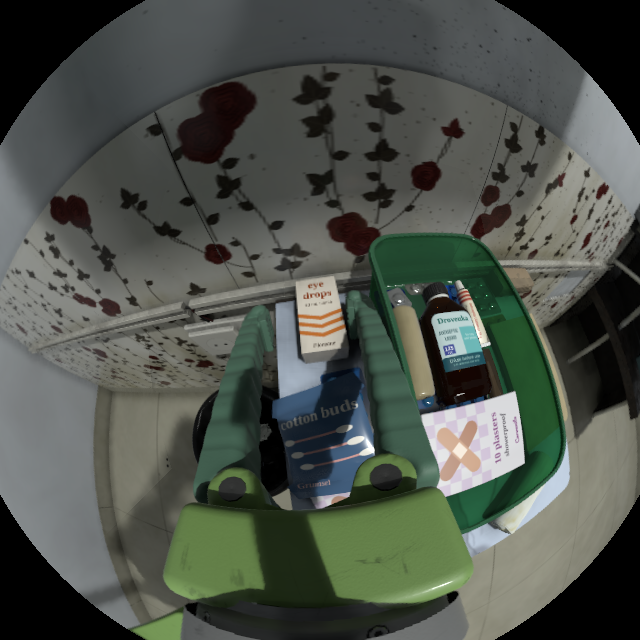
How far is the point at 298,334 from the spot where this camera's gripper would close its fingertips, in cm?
2.5

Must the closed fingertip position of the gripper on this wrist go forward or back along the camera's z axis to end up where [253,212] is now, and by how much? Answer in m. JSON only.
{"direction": "back", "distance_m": 0.061}

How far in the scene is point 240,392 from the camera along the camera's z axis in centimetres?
10.2

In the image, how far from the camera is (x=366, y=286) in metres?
0.269

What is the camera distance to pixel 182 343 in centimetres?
36.1

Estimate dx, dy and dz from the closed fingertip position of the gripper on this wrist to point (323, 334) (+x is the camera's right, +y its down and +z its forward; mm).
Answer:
(15, 17, -25)

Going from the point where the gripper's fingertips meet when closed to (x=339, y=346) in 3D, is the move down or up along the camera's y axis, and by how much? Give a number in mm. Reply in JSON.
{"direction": "down", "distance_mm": 27}

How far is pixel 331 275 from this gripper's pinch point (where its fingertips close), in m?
0.060

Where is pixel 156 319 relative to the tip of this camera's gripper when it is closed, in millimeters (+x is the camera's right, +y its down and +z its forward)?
(-234, 2, 34)

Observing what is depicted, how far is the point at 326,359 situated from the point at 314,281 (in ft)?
0.284

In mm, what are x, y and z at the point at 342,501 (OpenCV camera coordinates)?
(6, 48, 44)

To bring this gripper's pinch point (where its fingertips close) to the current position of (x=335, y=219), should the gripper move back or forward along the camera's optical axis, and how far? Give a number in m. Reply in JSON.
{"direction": "back", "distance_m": 0.042}

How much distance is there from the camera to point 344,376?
0.191 metres

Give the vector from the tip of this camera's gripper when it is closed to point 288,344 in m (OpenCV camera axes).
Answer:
(-0.023, 0.030, 0.006)

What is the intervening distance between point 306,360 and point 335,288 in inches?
3.24

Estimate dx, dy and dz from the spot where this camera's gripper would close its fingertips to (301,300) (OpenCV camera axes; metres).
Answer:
(-0.007, -0.018, -0.003)

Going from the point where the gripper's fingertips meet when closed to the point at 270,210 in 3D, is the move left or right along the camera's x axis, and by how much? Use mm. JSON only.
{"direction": "left", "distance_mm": 32}

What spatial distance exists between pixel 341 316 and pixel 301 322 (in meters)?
0.040

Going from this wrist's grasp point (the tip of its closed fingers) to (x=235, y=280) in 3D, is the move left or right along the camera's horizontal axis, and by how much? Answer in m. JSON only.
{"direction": "left", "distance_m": 0.088}

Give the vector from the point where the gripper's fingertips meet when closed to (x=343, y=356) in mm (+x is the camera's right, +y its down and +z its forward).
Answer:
(36, 40, -12)
